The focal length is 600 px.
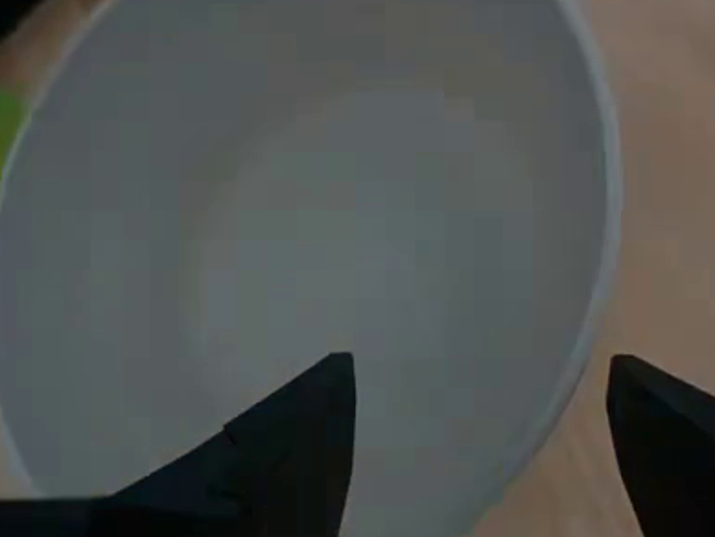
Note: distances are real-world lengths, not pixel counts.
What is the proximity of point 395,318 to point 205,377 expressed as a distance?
0.068m

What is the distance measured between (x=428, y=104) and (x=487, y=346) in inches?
3.04

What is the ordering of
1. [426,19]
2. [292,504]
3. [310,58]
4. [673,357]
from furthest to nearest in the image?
[310,58]
[426,19]
[673,357]
[292,504]

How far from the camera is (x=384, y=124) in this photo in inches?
7.64

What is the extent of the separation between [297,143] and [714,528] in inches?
6.72

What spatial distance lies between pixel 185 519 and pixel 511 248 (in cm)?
13.3

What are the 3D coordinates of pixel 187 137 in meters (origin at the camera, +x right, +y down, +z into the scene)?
(-0.057, -0.044, 0.208)

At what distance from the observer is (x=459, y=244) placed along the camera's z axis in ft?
0.578

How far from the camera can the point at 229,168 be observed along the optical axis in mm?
214

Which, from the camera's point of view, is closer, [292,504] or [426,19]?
[292,504]

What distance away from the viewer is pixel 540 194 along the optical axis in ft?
0.527

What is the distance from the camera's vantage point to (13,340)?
180 mm

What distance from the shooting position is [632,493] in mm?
90

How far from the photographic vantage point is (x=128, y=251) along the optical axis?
20.6cm

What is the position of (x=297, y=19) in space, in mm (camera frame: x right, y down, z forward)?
(-18, -77, 189)

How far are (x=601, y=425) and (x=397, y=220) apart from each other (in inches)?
3.34

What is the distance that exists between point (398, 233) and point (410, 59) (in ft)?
0.174

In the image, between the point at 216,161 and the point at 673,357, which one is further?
the point at 216,161

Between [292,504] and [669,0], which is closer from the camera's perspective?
[292,504]

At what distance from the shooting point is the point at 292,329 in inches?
7.76

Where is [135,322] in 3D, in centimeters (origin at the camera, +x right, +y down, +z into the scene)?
(-7.2, 1.8, 20.3)

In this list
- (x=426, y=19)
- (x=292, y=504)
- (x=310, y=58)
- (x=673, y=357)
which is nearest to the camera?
(x=292, y=504)

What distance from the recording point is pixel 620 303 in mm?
157
